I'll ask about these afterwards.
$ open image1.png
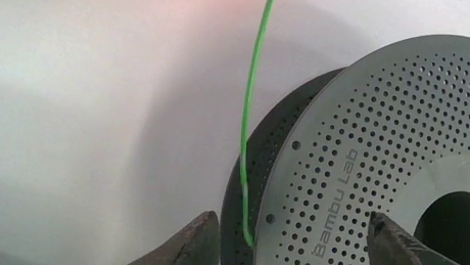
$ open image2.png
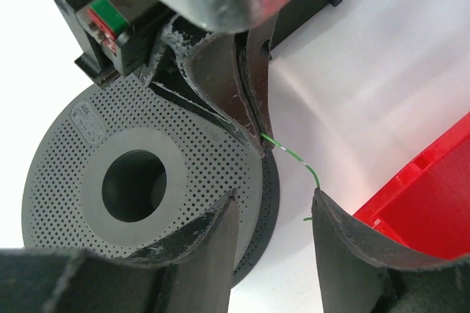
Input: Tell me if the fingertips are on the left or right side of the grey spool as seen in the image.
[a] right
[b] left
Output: a
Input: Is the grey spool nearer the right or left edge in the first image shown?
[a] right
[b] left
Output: a
